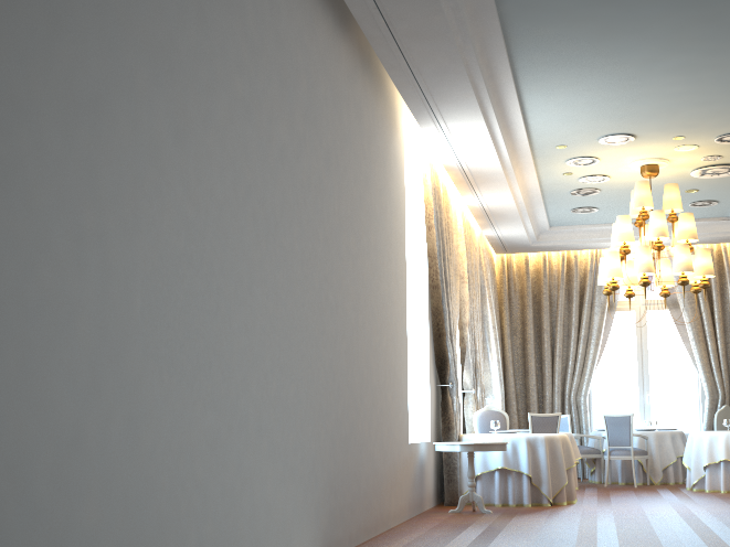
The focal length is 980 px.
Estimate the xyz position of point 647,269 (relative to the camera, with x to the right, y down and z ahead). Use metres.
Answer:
(3.43, -0.04, 11.95)

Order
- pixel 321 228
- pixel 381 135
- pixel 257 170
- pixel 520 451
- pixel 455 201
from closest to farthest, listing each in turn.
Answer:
1. pixel 257 170
2. pixel 321 228
3. pixel 381 135
4. pixel 520 451
5. pixel 455 201

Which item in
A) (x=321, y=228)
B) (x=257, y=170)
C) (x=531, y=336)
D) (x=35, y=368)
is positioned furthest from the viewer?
(x=531, y=336)

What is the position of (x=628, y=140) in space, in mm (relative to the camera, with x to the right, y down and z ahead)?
(3136, -1579, 11744)

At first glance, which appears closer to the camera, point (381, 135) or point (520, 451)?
point (381, 135)

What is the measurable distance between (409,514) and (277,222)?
482 centimetres

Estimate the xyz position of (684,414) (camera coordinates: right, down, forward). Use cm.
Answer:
(761, 336, 2337)

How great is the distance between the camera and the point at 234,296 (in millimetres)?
5361

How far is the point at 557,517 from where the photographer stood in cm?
1000

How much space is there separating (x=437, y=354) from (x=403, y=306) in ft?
6.43

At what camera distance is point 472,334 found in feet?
47.0

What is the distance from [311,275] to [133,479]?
2981 mm

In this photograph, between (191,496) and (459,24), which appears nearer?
(191,496)

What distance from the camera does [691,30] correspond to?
28.1 ft

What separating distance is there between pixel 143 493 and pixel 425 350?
7636 mm

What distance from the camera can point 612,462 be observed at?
1563 centimetres

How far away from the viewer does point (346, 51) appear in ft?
26.8

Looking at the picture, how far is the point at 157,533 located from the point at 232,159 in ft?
6.99

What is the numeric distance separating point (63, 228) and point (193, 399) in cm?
138

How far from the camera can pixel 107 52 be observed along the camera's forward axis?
406 centimetres

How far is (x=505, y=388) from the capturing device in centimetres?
1756

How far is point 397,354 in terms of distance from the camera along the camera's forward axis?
971 centimetres

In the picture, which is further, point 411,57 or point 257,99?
point 411,57
